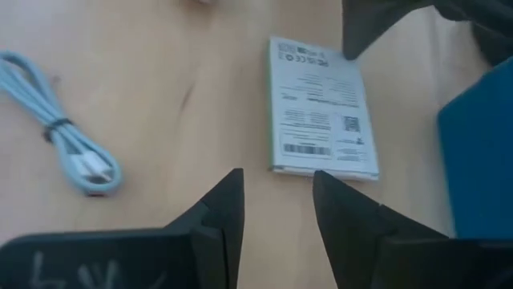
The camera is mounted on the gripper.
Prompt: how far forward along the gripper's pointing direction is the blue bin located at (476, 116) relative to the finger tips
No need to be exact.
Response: roughly 11 centimetres

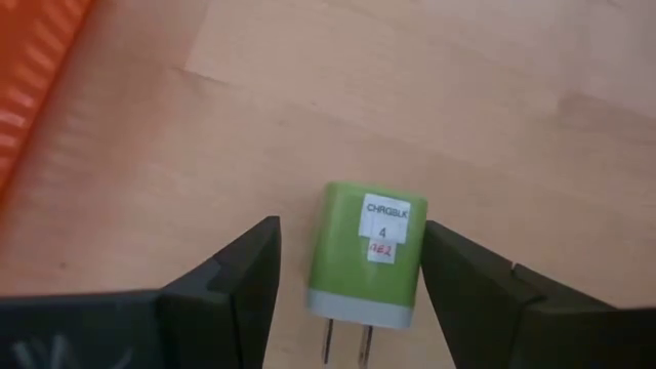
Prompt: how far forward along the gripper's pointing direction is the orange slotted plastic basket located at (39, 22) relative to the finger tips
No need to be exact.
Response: roughly 1 centimetre

